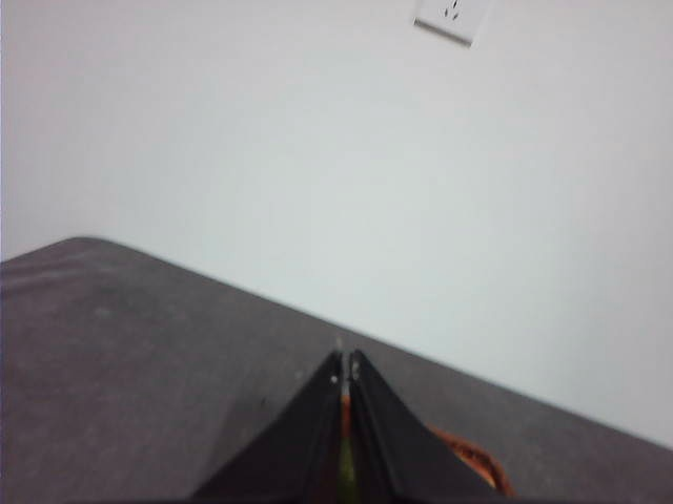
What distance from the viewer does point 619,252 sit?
75.2 centimetres

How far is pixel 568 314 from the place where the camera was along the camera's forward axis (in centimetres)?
78.1

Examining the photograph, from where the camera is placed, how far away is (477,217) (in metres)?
0.745

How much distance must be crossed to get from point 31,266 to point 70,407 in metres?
0.279

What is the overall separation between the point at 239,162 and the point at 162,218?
0.509ft

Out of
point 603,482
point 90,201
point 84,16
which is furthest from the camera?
point 90,201

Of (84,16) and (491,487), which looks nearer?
(491,487)

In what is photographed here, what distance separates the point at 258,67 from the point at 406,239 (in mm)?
340

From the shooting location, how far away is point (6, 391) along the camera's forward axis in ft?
1.280

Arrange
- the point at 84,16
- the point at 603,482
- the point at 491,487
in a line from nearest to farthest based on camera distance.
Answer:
the point at 491,487, the point at 603,482, the point at 84,16

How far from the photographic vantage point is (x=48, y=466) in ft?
1.116

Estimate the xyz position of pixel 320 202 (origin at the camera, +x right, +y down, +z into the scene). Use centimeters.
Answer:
(-4.7, -7.7, 74.5)

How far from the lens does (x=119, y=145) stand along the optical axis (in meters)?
0.730

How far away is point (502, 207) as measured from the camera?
73.9cm

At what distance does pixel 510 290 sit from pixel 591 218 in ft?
0.536

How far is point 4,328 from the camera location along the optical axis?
18.27 inches

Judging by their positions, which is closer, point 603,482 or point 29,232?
point 603,482

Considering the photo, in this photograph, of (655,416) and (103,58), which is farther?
(655,416)

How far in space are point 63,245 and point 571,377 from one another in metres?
0.824

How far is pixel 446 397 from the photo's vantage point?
0.696 meters

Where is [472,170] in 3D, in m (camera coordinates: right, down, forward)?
(0.186, -0.123, 0.727)

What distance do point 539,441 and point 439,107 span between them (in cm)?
50.0

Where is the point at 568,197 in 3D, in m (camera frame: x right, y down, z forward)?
(0.333, -0.082, 0.733)
